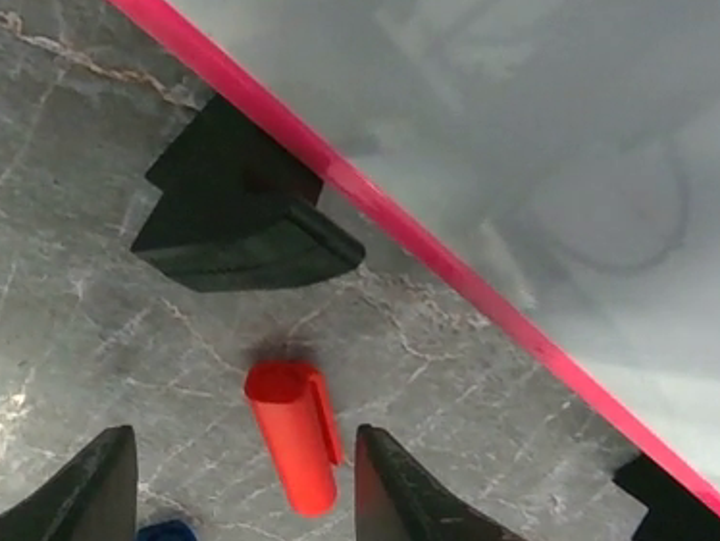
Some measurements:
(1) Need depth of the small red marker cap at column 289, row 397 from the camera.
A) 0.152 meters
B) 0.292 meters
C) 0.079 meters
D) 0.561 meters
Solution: A
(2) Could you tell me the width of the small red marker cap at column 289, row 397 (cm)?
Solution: 1.4 centimeters
